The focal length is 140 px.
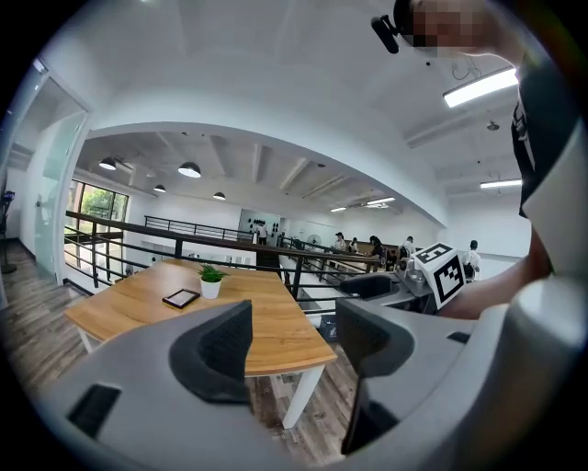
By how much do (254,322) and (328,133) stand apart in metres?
2.078

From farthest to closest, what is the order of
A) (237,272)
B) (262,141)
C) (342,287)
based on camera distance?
(262,141)
(237,272)
(342,287)

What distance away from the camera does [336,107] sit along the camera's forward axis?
1612mm

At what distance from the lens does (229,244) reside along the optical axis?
1.248 meters

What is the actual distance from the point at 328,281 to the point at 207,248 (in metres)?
4.644

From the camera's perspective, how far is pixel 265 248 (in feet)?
4.537

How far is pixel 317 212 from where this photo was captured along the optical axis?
6.551m

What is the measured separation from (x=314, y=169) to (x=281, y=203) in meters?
2.447

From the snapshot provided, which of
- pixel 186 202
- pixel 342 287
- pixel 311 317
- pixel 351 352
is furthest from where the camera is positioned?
pixel 186 202

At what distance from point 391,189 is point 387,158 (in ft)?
1.854

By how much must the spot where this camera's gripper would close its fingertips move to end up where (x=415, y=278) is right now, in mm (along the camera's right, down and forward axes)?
(178, 15, 58)

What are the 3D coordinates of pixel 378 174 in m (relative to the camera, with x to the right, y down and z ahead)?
(1.286, -0.922, 1.855)

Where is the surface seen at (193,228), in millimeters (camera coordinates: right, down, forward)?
(-4611, -250, 5517)

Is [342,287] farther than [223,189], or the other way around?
[223,189]

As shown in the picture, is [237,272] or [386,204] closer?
[237,272]

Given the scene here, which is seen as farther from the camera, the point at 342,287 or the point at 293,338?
the point at 293,338

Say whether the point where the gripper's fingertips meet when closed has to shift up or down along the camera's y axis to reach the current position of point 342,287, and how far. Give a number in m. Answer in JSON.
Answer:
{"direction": "down", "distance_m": 0.037}

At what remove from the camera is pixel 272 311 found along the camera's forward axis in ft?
2.082

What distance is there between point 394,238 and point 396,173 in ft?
11.530

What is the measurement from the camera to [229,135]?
1.308 meters

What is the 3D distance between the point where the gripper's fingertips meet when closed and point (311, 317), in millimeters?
1883

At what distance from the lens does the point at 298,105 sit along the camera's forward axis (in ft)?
4.644

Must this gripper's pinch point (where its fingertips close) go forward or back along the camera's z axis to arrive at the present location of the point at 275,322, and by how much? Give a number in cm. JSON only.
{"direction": "forward", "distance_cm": 43.8}

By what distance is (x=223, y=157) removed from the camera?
4.128 m

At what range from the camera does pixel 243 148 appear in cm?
369.5

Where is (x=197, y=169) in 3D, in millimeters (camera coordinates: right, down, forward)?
(-2058, -1361, 2426)

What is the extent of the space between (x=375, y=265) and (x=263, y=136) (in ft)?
7.619
